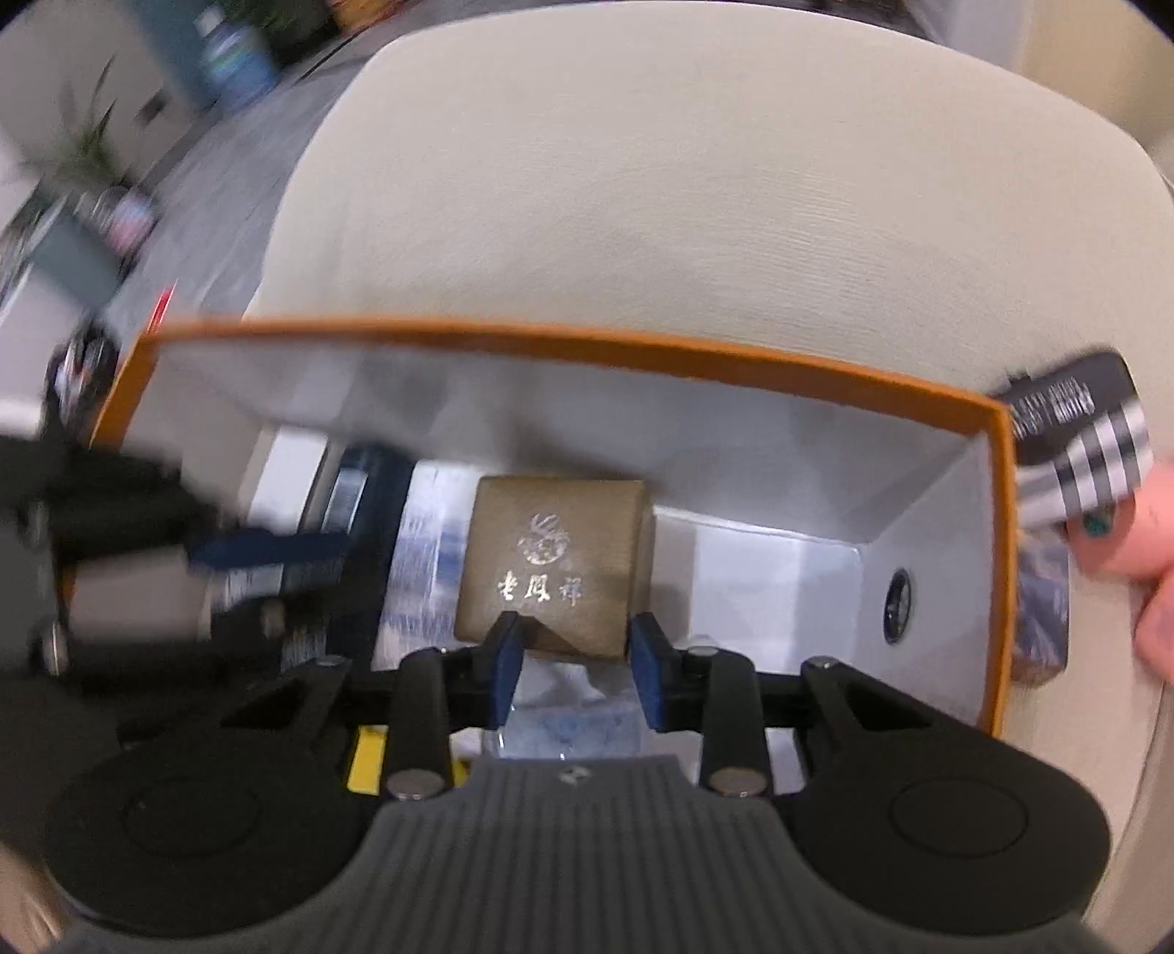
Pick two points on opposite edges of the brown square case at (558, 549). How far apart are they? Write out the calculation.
Physical size ≈ 5.6 cm
Opposite edges: (544, 651), (569, 479)
Apparent size = sqrt((569 - 544)^2 + (651 - 479)^2) = 174 px
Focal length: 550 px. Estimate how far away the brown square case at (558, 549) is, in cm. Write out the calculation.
Depth = focal length * physical size / apparent size = 550 * 5.6 / 174 = 17.7 cm
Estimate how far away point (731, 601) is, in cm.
20.2
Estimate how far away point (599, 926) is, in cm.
3.7
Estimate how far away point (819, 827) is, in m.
0.05
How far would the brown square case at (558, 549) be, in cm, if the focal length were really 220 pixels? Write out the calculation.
Depth = focal length * physical size / apparent size = 220 * 5.6 / 174 = 7.1 cm
